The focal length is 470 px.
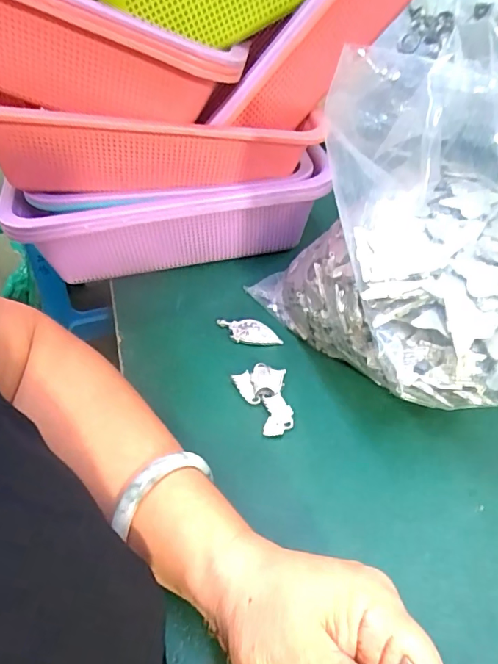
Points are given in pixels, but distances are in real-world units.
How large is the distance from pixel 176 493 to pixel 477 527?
18.4cm

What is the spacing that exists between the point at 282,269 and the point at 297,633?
0.332 meters

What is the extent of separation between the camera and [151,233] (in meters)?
0.423

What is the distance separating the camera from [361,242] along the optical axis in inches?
11.74

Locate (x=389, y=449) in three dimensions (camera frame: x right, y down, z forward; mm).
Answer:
(97, 81, 323)

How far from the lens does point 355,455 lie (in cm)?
32.2

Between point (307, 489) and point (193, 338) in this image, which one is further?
point (193, 338)

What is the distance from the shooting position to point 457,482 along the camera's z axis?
30.4cm

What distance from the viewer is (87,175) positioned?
393 millimetres

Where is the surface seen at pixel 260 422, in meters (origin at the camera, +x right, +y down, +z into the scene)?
(0.008, 0.067, 0.344)

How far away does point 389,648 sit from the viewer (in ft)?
0.591

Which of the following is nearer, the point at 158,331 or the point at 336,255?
the point at 336,255

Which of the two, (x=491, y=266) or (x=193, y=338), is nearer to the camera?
(x=491, y=266)

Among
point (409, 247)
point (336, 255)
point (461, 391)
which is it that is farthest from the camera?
point (336, 255)

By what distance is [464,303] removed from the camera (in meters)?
0.271

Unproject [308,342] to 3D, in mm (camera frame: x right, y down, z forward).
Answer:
(50, 9, 397)

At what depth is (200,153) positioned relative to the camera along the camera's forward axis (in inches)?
15.39

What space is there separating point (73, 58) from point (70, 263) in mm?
173

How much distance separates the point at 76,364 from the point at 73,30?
0.219 meters

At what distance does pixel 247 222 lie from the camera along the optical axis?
1.419 ft

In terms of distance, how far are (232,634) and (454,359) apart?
7.12 inches

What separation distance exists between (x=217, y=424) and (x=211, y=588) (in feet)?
0.464

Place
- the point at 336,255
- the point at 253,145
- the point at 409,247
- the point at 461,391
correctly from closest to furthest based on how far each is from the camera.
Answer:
the point at 461,391 < the point at 409,247 < the point at 336,255 < the point at 253,145
